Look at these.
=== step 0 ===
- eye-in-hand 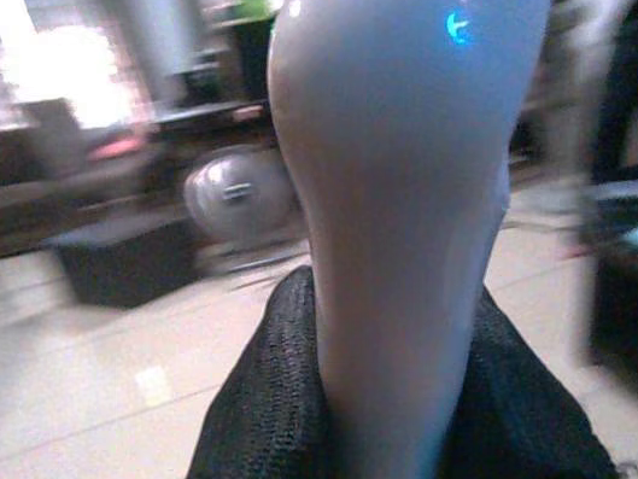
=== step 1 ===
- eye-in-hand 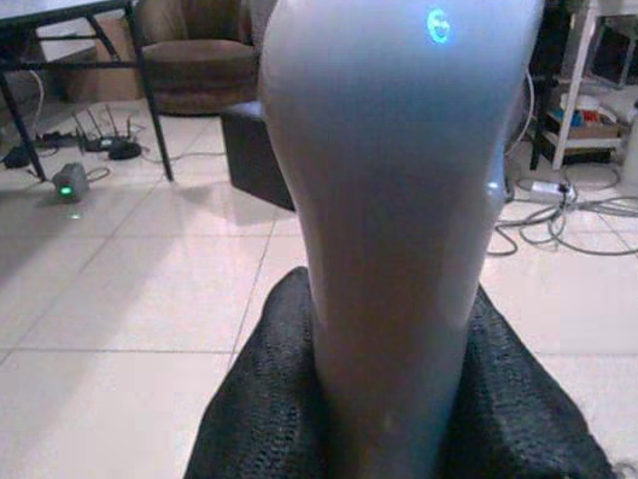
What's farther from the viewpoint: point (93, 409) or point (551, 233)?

point (551, 233)

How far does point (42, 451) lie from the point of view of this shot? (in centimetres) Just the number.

83.3

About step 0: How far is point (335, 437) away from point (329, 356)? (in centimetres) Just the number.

1.0

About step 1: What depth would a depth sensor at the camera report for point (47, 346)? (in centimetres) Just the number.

106.9

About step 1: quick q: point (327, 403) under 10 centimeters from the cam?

Yes.

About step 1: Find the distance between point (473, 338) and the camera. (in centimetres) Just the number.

6.7

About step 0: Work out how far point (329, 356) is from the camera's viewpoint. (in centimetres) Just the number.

6.1

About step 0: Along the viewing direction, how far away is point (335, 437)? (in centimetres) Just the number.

5.9

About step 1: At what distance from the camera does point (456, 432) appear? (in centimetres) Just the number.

6.3

